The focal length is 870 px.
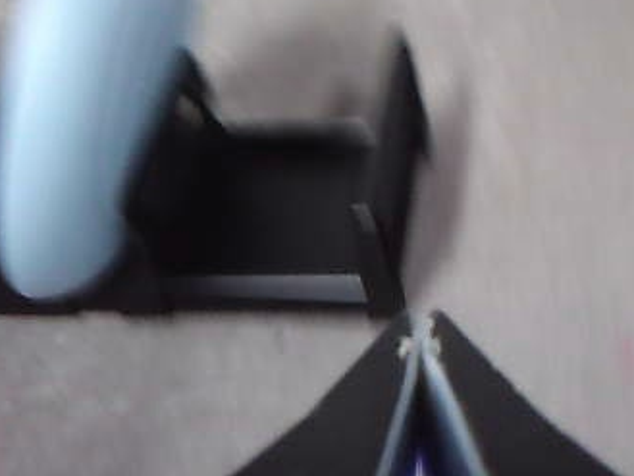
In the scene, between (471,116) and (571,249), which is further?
(471,116)

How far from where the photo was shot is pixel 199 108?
46.9cm

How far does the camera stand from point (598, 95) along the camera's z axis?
0.47 metres

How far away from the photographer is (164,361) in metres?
0.43

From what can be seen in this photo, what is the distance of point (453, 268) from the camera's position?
422 millimetres

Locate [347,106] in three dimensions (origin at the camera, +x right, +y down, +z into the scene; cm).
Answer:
(1.8, -7.8, 51.4)

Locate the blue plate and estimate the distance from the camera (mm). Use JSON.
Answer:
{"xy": [91, 76], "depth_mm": 316}

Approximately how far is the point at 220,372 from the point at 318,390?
1.91 inches

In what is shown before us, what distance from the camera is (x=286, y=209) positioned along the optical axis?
0.46 meters

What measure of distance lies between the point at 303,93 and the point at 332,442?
45.1 cm

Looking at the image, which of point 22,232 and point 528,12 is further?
point 528,12

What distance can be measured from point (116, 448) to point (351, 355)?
10.8cm

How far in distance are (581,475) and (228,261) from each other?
37.0cm

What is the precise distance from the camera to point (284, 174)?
47.9 centimetres

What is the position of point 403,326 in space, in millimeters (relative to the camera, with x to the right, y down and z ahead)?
(13, 13, 127)

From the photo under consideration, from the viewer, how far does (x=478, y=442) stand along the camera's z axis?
91mm

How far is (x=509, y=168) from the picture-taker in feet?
1.49

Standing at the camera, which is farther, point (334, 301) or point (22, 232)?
point (334, 301)
